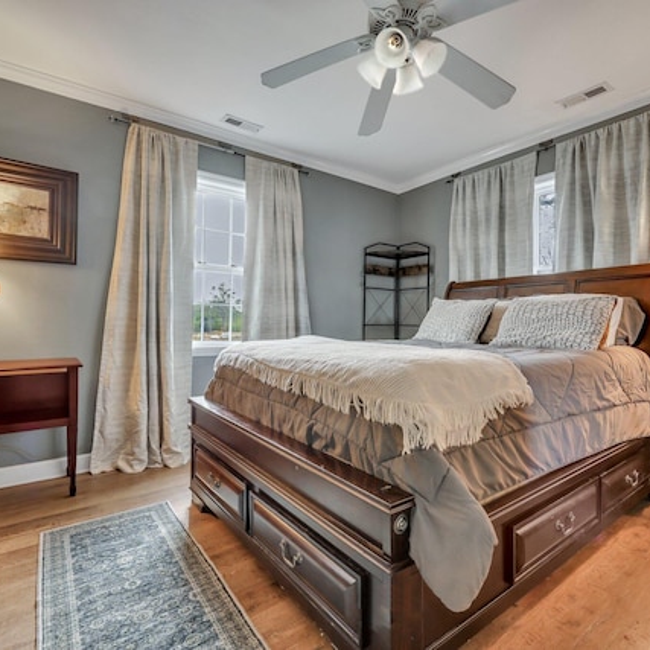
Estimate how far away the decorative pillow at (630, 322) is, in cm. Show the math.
Opposite edges: (635, 299), (625, 345)
Actual span: about 30.2 cm
Span in pixels = sqrt((635 - 625)^2 + (345 - 299)^2) = 47 px
Focal length: about 400 px
Depth = focal length * actual span / span in pixels = 400 * 30.2 / 47 = 257.0 cm
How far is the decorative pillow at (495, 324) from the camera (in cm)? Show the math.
Opposite edges: (505, 299), (484, 344)
Actual span: about 36.2 cm
Span in pixels = sqrt((505 - 484)^2 + (344 - 299)^2) = 50 px
Depth = focal length * actual span / span in pixels = 400 * 36.2 / 50 = 289.6 cm
